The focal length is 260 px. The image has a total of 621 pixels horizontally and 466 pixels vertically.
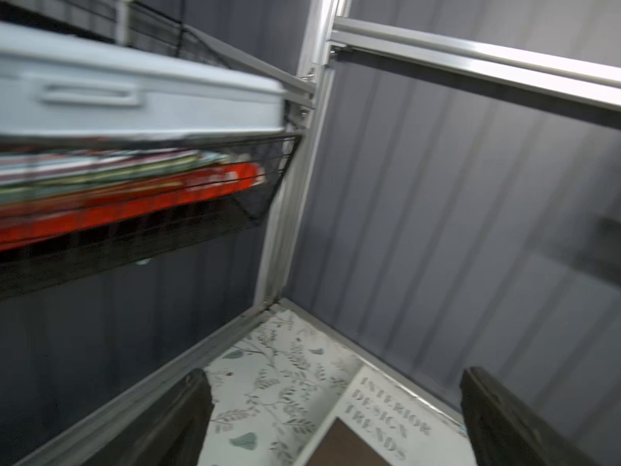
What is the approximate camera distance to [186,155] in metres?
0.126

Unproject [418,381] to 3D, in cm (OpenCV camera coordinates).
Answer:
(19.7, 25.2, 45.7)

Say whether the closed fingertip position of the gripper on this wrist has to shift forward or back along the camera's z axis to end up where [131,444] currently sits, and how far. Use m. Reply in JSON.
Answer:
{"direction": "back", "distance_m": 0.029}

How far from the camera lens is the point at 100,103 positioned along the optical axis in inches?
3.70

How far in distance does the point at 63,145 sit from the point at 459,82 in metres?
0.408

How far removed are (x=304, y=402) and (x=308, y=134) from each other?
38.6cm

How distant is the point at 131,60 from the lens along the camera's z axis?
10.3 cm

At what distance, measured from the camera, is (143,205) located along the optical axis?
0.130 metres

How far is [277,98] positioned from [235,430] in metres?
0.341

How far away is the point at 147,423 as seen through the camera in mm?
72

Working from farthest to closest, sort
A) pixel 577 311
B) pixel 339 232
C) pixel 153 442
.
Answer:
1. pixel 339 232
2. pixel 577 311
3. pixel 153 442

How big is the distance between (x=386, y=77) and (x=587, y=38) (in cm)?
22.7

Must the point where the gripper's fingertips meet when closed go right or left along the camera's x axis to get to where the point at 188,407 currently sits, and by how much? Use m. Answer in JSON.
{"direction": "left", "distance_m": 0.046}

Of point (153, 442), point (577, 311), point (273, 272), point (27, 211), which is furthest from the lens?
point (273, 272)

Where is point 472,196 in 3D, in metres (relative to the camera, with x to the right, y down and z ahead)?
(0.231, -0.049, 0.353)

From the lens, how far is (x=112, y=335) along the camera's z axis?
1.067ft

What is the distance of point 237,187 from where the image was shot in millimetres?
171

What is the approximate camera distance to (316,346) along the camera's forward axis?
455 millimetres

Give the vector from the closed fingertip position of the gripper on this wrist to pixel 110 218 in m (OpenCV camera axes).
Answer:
(-0.095, -0.056, 0.027)

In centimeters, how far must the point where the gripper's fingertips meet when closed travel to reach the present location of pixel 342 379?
35.6

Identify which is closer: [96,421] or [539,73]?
[539,73]

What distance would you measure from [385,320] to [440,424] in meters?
0.167

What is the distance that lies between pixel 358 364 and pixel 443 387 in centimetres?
15.4

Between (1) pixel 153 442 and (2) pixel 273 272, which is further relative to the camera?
(2) pixel 273 272

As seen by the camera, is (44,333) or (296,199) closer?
(44,333)

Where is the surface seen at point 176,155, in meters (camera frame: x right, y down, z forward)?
(-0.060, -0.033, 0.123)

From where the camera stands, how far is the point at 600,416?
322mm
